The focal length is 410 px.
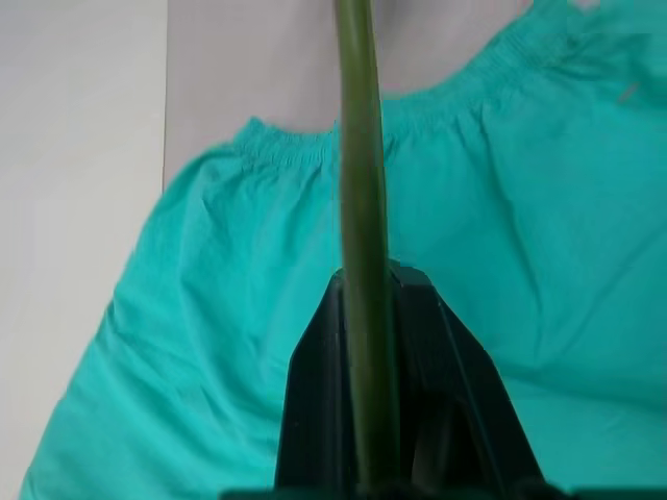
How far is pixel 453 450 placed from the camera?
0.198ft

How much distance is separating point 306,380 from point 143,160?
1.069 feet

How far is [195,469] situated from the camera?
0.723 feet

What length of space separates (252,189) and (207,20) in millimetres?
211

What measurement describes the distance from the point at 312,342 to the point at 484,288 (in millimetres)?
153

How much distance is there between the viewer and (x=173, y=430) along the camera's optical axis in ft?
0.766

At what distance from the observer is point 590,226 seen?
193 mm

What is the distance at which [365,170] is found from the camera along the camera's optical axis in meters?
0.070

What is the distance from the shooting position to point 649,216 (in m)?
0.186

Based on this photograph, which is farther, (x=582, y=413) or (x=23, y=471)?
(x=23, y=471)

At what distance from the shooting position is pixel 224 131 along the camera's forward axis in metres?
0.312

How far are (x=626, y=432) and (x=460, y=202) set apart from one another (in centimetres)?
12.3

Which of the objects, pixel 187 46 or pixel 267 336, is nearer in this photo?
pixel 267 336

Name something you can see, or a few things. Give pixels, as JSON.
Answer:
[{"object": "wire", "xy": [360, 208]}]

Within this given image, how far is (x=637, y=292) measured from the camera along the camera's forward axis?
0.179 meters

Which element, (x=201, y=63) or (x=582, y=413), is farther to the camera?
(x=201, y=63)

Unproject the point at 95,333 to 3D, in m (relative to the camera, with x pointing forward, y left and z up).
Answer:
(0.293, 0.171, -0.058)

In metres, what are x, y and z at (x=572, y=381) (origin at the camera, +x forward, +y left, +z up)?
(0.176, -0.105, -0.056)
